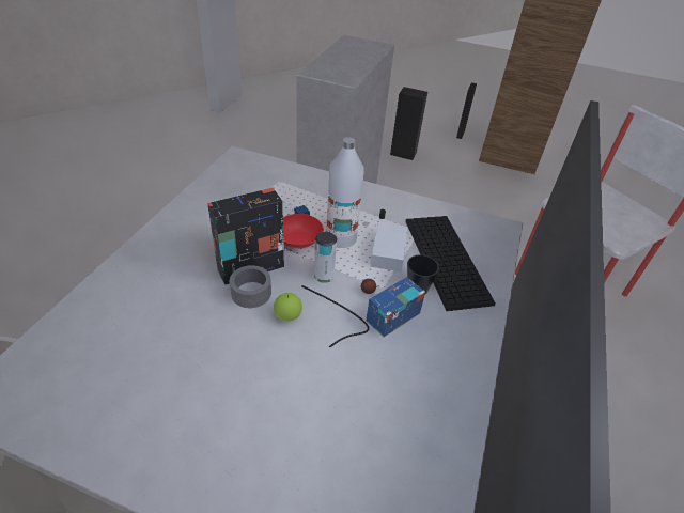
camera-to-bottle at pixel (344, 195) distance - 1.3 m
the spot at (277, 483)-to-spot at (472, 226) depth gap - 0.6 m
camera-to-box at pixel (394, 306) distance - 1.1 m
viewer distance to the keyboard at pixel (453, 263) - 1.3 m
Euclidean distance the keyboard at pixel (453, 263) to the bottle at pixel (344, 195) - 0.4 m
